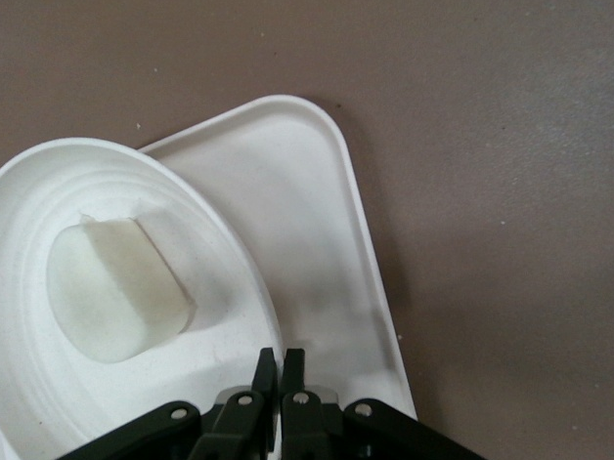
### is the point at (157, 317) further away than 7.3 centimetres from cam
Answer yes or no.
yes

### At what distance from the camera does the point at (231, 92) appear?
18.9 centimetres

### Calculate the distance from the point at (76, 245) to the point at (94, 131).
7.7 centimetres

